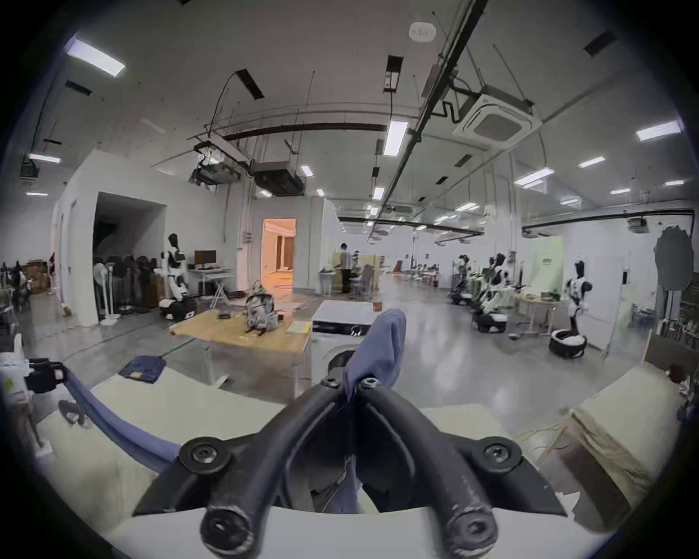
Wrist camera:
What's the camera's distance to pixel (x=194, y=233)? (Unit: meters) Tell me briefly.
Depth: 4.43 metres.
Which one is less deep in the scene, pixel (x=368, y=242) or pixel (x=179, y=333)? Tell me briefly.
Should be pixel (x=179, y=333).
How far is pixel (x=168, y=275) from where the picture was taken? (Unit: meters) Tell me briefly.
I'd estimate 2.74 metres.
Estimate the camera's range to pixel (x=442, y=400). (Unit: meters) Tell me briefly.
Roughly 1.67 metres.
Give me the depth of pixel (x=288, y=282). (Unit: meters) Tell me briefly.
Around 6.55 metres.
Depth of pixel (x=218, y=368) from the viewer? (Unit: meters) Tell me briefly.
About 1.89 metres.
